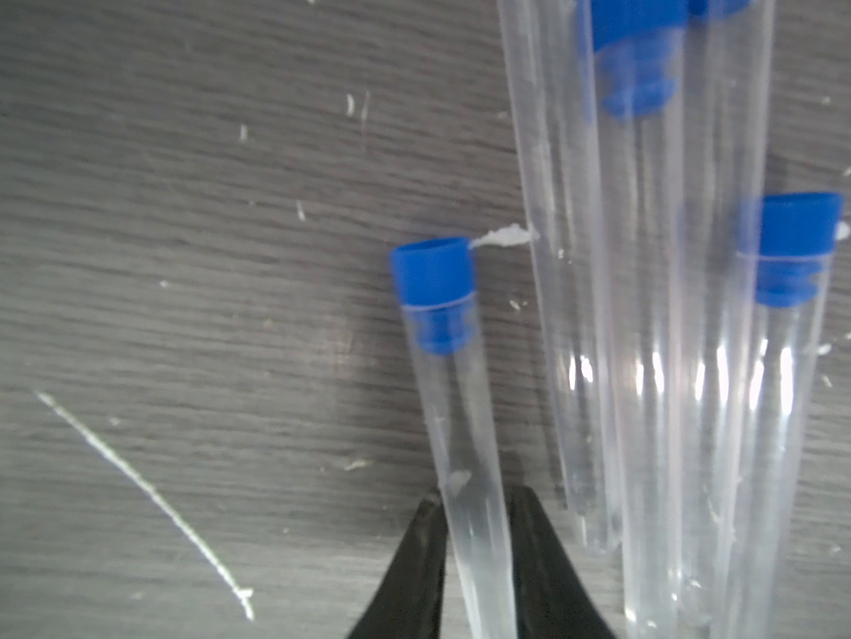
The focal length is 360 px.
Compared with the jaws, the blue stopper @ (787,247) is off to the right.
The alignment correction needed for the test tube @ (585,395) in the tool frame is 3 centimeters to the right and 3 centimeters up.
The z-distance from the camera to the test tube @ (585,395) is 9 centimeters.
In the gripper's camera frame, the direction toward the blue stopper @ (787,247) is up.
